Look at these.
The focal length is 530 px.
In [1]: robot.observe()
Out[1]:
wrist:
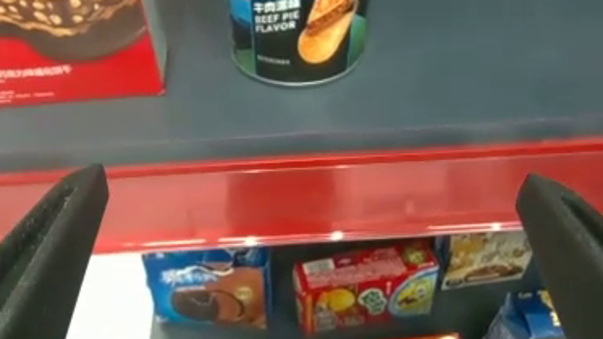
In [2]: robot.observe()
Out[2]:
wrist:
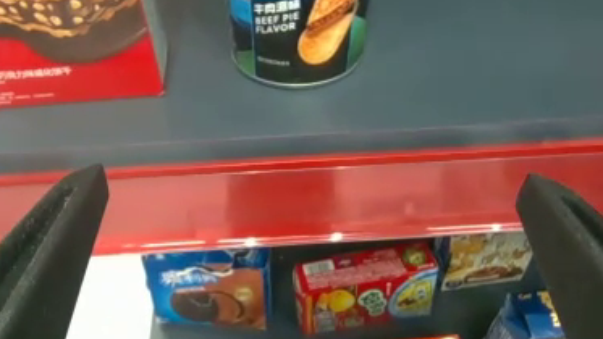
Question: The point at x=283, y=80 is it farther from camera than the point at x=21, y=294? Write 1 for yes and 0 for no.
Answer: 1

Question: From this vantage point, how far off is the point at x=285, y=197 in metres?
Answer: 0.229

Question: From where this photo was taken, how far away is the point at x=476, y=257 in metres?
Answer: 0.578

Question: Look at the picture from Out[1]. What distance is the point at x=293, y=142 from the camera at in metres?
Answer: 0.230

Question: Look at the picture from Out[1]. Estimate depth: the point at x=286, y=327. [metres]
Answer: 0.570

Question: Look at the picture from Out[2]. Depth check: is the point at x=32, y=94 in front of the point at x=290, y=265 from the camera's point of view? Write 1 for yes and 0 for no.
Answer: 1

